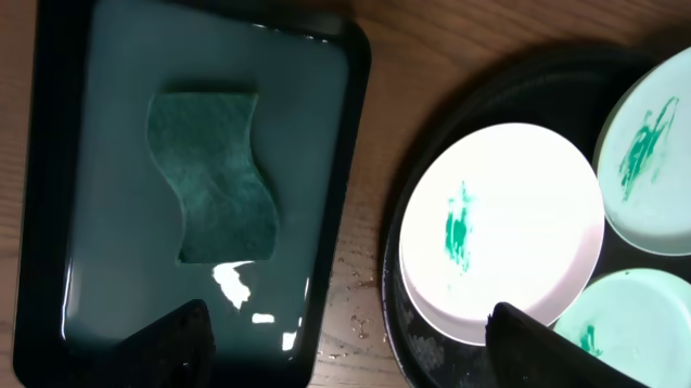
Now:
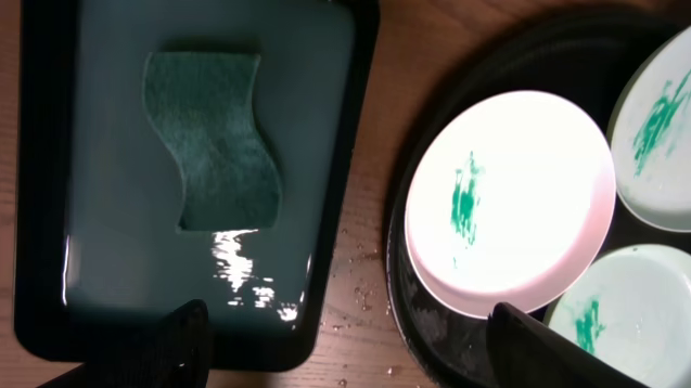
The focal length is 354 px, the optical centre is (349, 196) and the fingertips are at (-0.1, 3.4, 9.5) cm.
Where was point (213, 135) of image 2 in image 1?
[213, 170]
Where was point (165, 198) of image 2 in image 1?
[165, 231]
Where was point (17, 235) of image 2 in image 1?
[21, 268]
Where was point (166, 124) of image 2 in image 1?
[168, 160]
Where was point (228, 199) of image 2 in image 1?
[226, 233]
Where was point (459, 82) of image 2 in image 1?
[449, 116]
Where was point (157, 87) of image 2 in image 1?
[160, 126]
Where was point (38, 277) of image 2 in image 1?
[38, 311]
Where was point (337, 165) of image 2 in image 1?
[333, 196]
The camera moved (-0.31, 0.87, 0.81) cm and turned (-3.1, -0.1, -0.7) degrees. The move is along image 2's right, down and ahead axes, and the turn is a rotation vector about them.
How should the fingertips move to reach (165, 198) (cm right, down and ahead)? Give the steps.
Match in image 1: (165, 231)
Lens distortion: small, but the point shifts too little to triangulate reliably
Estimated depth ~ 24.9 cm
Right of the camera ~ -13.1 cm
Down from the camera ~ 0.2 cm
Offset = (right, down, depth) - fingertips = (-13.1, 0.2, 24.9) - (-0.1, 3.4, 9.5) = (-13.0, -3.2, 15.4) cm
Between the fingers? no
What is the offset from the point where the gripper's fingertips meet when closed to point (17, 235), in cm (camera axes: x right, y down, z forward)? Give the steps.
Match in image 1: (21, 268)
Lens distortion: small, but the point shifts too little to triangulate reliably
Estimated depth ~ 22.4 cm
Right of the camera ~ -21.3 cm
Down from the camera ~ 2.5 cm
Offset = (right, down, depth) - fingertips = (-21.3, 2.5, 22.4) - (-0.1, 3.4, 9.5) = (-21.2, -0.9, 12.9) cm
Between the fingers? no
